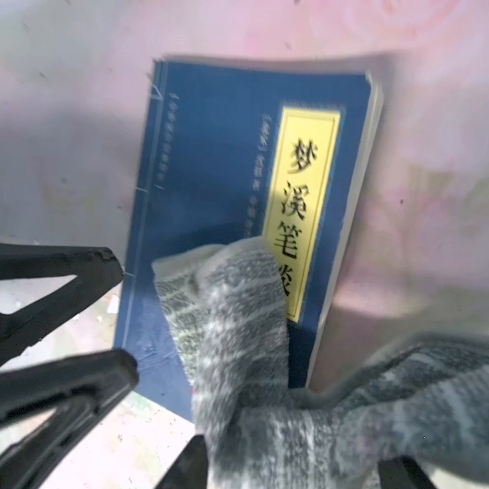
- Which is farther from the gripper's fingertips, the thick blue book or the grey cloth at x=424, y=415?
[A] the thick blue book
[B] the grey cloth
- A
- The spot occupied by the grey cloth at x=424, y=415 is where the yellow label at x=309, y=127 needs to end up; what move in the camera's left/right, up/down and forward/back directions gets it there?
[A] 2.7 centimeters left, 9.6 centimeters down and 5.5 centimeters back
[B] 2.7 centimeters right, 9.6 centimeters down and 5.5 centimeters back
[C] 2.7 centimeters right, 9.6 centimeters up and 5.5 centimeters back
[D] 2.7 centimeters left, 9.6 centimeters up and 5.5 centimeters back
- B
